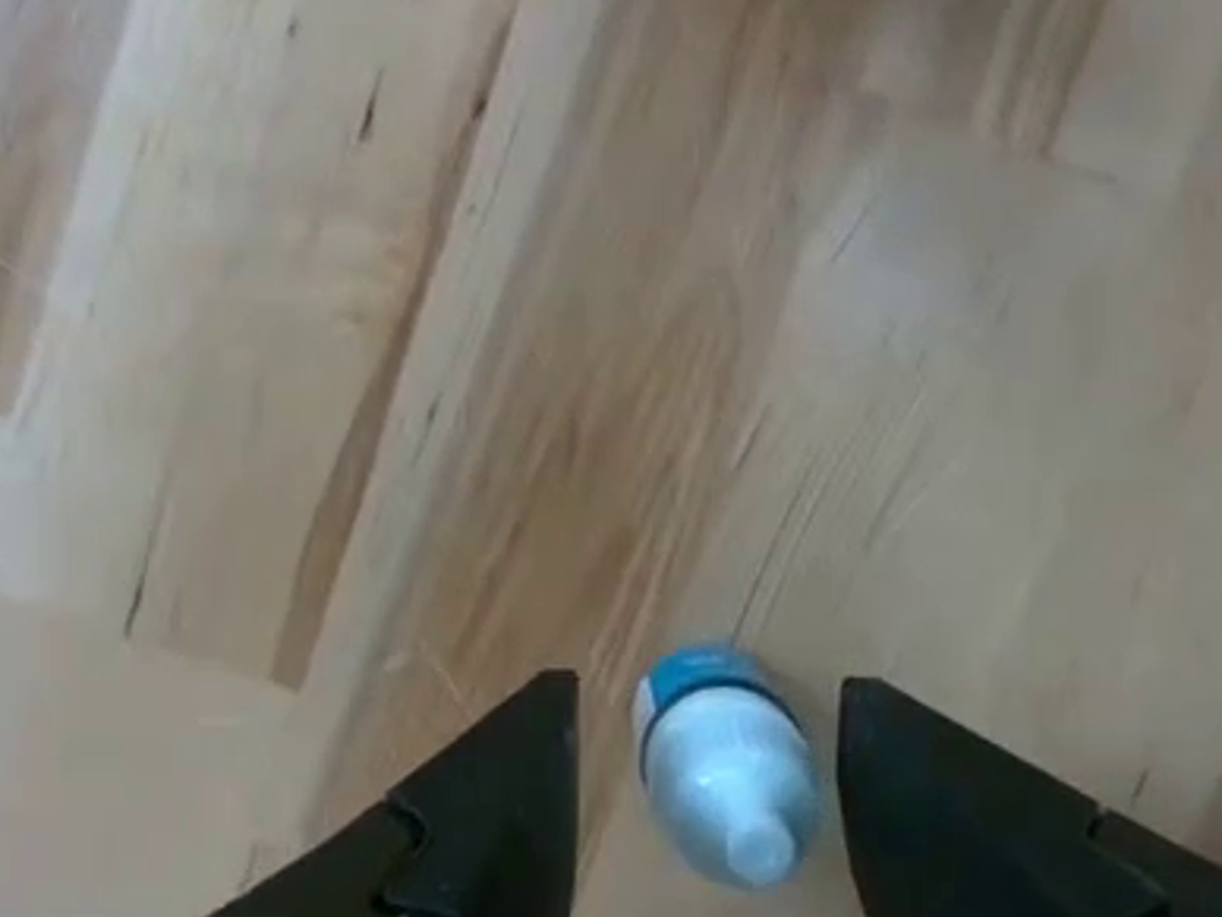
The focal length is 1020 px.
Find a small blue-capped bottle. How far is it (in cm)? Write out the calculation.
Position in the image: (729, 767)
Edge pixels: (651, 805), (798, 731)
Apparent span = √((798 − 651)² + (805 − 731)²) = 165 px
Physical span ≈ 1.6 cm
Depth = focal length × physical span ÷ apparent span = 1020 × 1.6 ÷ 165 = 9.9 cm
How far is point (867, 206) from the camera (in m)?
0.131
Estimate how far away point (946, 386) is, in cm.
13.3
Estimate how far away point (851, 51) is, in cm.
13.0
